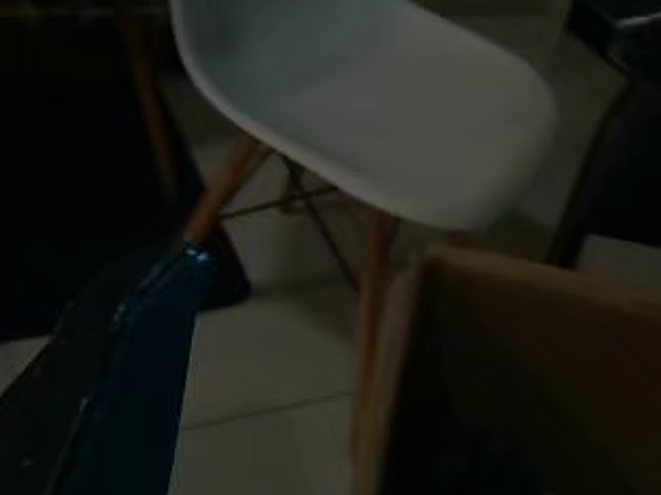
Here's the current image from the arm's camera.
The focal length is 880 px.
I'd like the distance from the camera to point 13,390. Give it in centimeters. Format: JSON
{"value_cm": 9}
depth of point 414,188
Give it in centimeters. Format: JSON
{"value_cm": 88}
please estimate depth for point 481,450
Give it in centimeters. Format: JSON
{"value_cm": 56}
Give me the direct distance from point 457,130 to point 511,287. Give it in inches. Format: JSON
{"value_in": 20}
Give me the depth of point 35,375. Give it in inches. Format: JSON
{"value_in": 3}
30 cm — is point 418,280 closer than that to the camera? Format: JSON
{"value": false}
